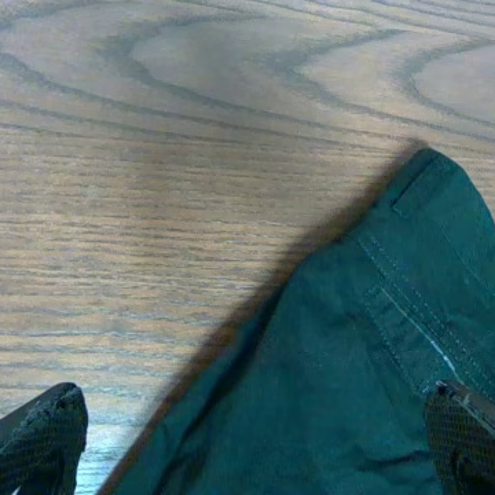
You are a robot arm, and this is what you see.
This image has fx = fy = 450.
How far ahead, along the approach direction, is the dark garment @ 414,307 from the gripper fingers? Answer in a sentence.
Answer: The dark garment @ 414,307 lies ahead of the gripper tips, along the gripper axis, by 17.1 centimetres.
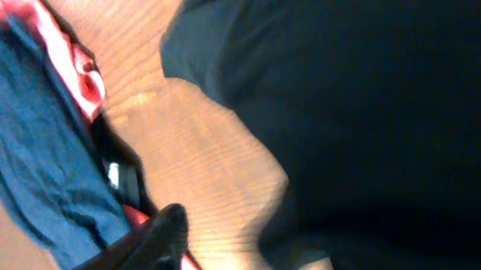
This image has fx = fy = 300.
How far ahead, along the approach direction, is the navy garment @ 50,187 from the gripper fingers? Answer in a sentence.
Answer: The navy garment @ 50,187 lies ahead of the gripper tips, along the gripper axis, by 17.4 centimetres.
